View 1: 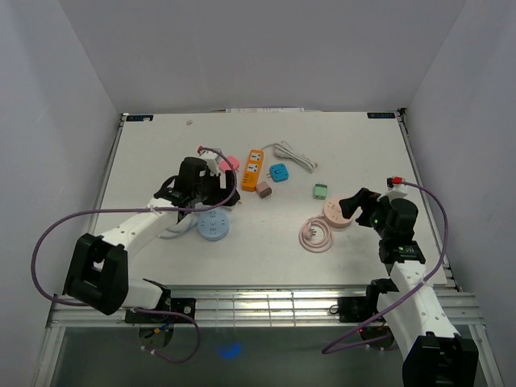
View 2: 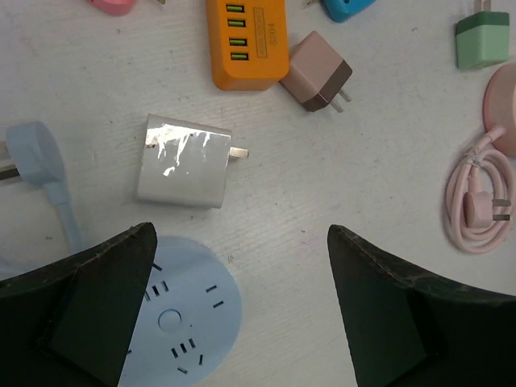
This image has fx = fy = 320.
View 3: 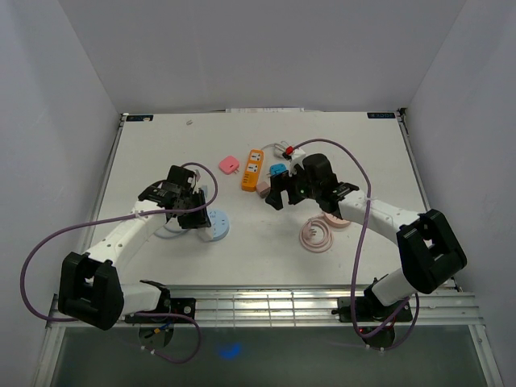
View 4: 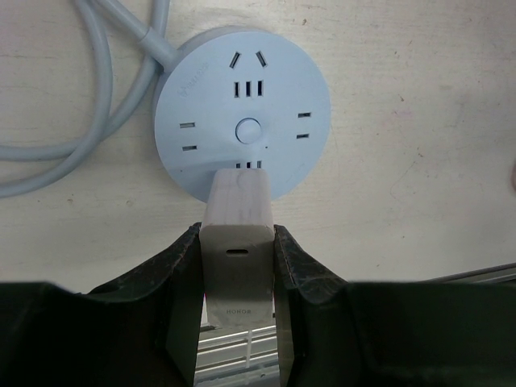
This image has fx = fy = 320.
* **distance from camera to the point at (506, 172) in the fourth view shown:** 0.301 m
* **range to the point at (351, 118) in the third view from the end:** 0.278 m
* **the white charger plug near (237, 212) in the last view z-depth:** 0.127 m
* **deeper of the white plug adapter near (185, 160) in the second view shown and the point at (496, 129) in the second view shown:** the point at (496, 129) in the second view shown
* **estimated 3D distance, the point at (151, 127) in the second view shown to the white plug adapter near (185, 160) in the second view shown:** 0.029 m
